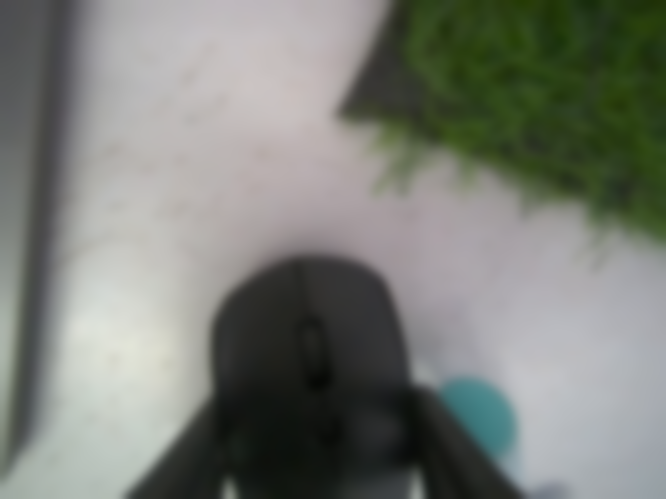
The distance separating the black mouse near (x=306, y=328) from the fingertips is 4 cm.
